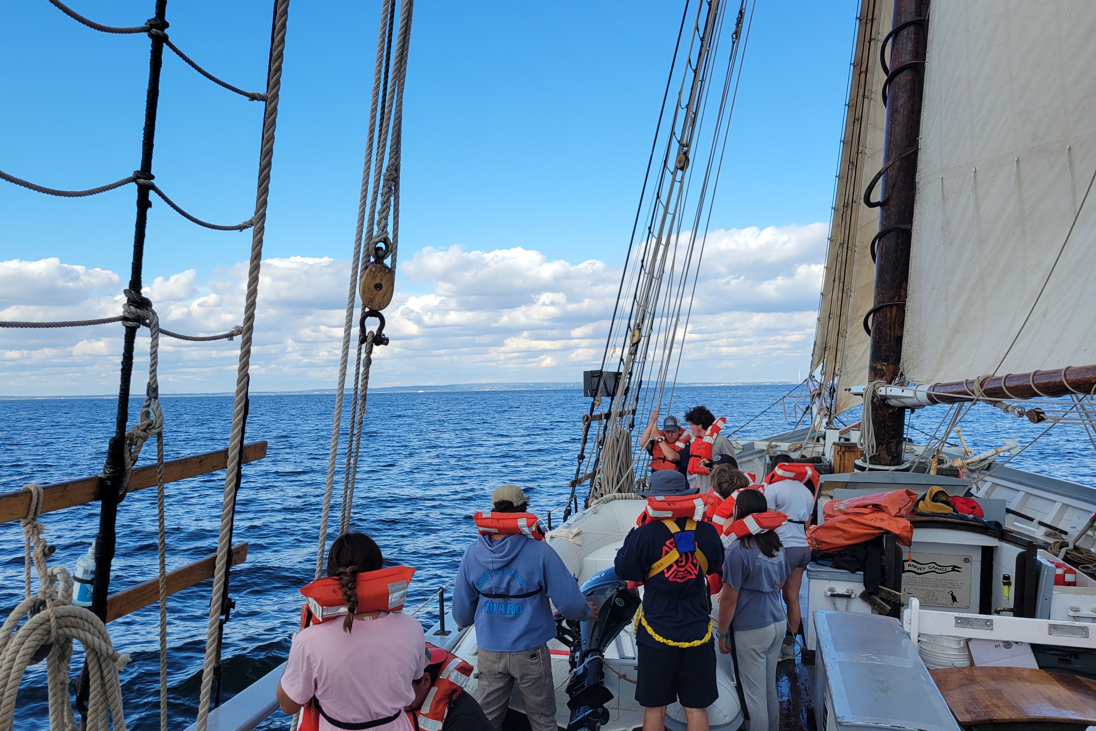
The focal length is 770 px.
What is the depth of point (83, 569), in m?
2.65
